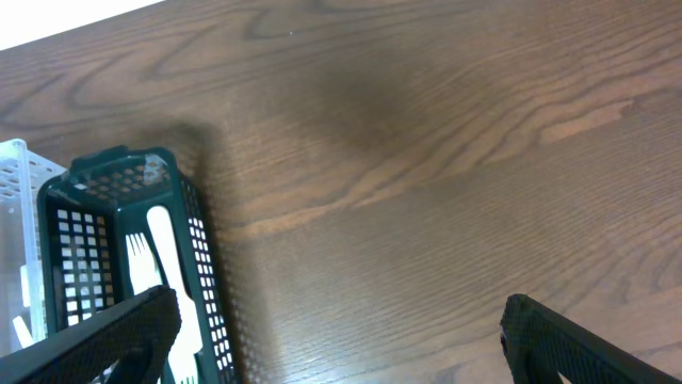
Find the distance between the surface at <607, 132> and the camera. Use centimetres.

about 38.7 centimeters

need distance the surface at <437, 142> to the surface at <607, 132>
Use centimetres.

about 19.2 centimeters

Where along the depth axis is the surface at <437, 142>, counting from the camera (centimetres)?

about 39.4 centimeters

